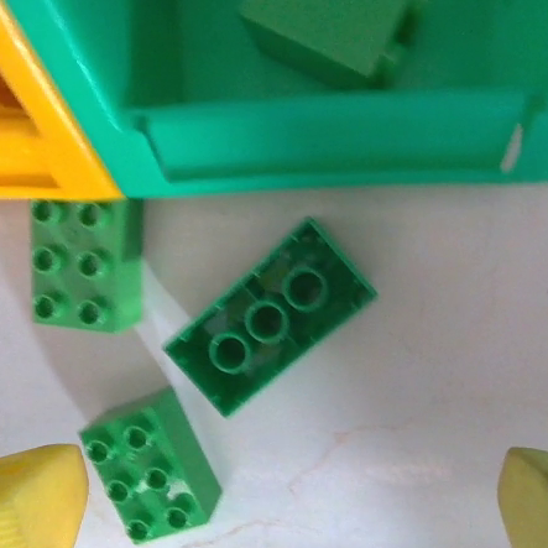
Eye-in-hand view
Operator: Turned a quarter turn counterclockwise, would the green lego at (304,290) sit above the green brick at (84,241) in the picture?
Robot: yes
Operator: If the arm adds an item to the left end of the row formed by the green brick at (84,241) and the green lego at (304,290), which one does it go next to, the green lego at (304,290) or the green brick at (84,241)?
Robot: the green brick
